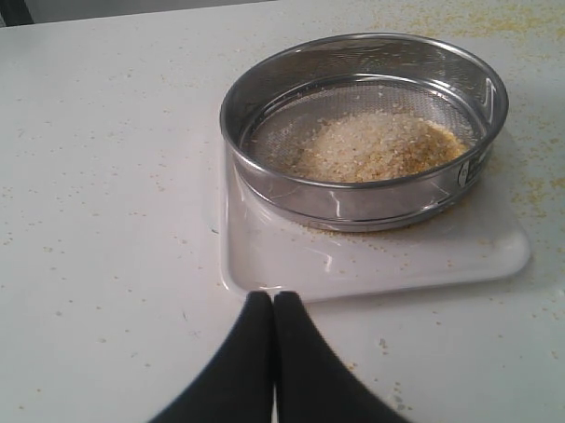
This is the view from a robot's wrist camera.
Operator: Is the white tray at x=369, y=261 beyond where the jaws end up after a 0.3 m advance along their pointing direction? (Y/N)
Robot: N.
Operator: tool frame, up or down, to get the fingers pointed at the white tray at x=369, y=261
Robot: Go down.
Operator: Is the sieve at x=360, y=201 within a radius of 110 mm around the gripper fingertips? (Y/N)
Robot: N.
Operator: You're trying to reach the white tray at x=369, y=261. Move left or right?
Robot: Right, I think.
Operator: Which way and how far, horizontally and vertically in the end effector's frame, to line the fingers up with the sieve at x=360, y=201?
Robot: It's 0.057 m right and 0.026 m down in the gripper's frame.
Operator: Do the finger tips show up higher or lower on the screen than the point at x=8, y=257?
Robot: The finger tips are lower in the frame.
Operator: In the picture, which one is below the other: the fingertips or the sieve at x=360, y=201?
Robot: The fingertips appear below the sieve at x=360, y=201 in the picture.
